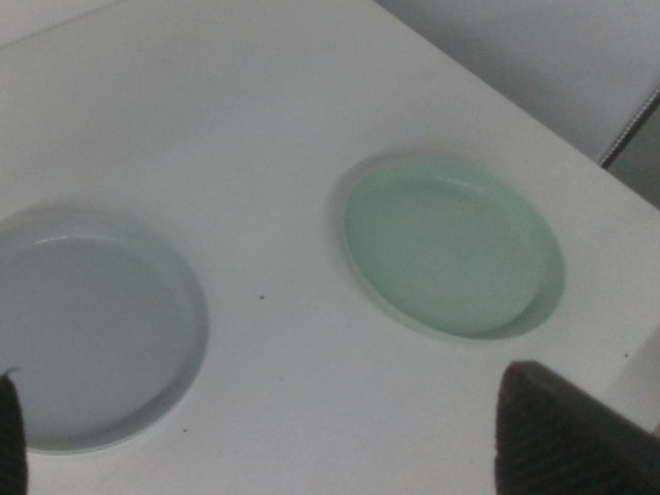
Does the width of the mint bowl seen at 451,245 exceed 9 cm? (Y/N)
Y.
